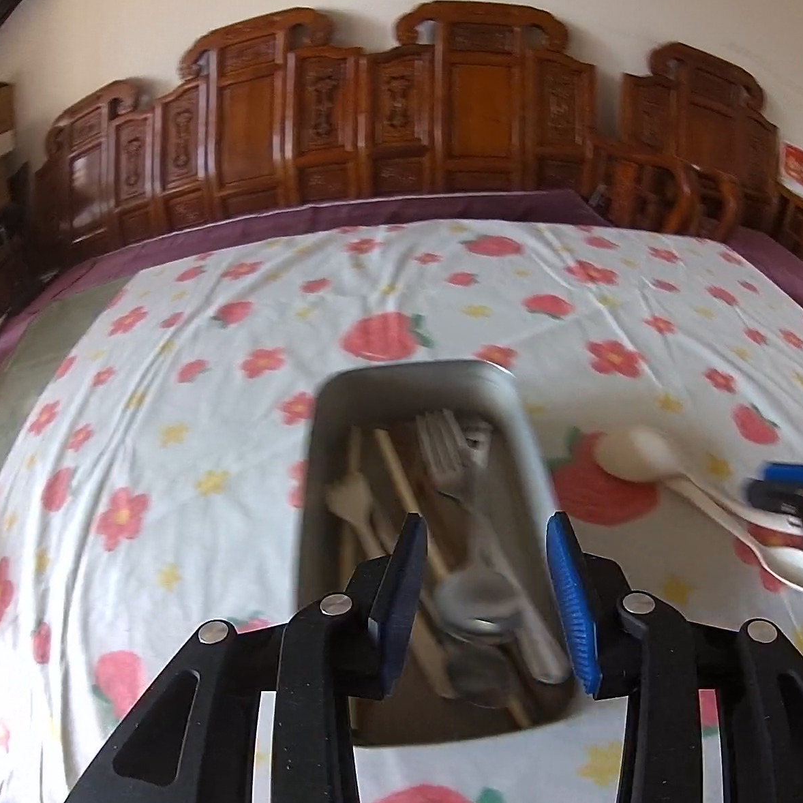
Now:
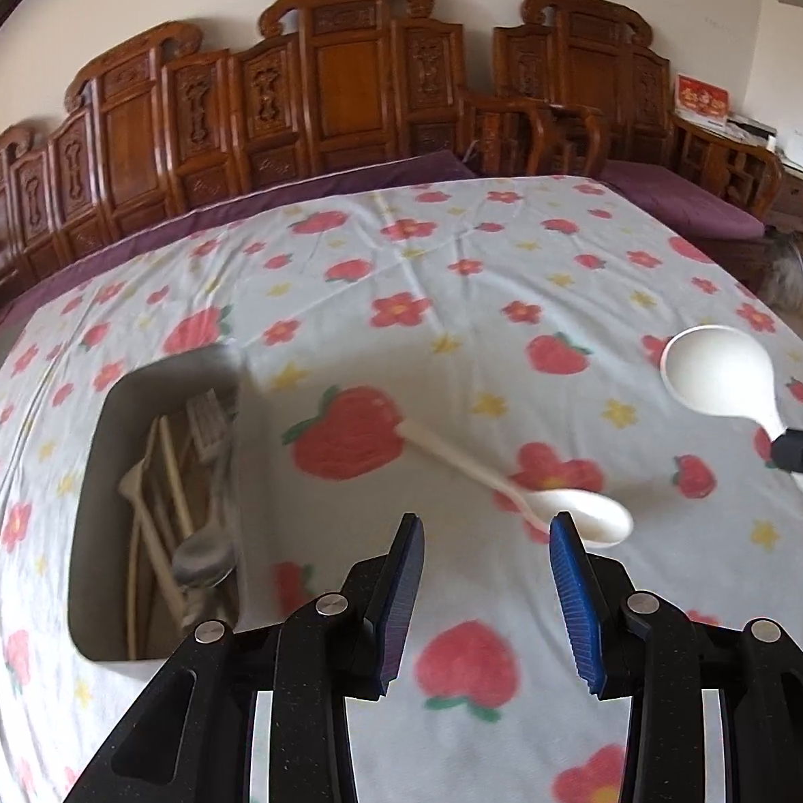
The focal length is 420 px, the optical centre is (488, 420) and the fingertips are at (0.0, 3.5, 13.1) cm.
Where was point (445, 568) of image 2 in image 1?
[710, 614]
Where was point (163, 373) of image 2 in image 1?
[393, 380]
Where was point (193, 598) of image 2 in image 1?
[452, 651]
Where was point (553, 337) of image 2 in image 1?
[749, 407]
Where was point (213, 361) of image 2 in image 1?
[462, 380]
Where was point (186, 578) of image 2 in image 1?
[467, 630]
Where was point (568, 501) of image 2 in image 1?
[791, 557]
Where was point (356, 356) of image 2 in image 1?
[587, 399]
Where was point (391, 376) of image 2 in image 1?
[628, 426]
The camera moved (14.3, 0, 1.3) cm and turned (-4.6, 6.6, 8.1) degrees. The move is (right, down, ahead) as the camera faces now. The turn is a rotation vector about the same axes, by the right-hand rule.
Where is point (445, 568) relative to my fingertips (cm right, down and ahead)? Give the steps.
In image 1: (710, 614)
Lens distortion: too large to triangulate
Depth ≈ 21.4 cm
Right of the camera ≈ -2.3 cm
Down from the camera ≈ 7.9 cm
Offset = (right, down, depth) − fingertips = (-2.3, 7.9, 21.4) − (0.0, 3.5, 13.1) = (-2.3, 4.4, 8.3) cm
Between the fingers? no
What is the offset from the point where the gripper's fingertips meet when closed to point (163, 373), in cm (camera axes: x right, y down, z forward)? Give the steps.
In image 1: (393, 380)
Lens distortion: too large to triangulate
Depth ≈ 23.9 cm
Right of the camera ≈ -23.8 cm
Down from the camera ≈ -3.5 cm
Offset = (right, down, depth) − fingertips = (-23.8, -3.5, 23.9) − (0.0, 3.5, 13.1) = (-23.8, -7.0, 10.8) cm
Between the fingers? no
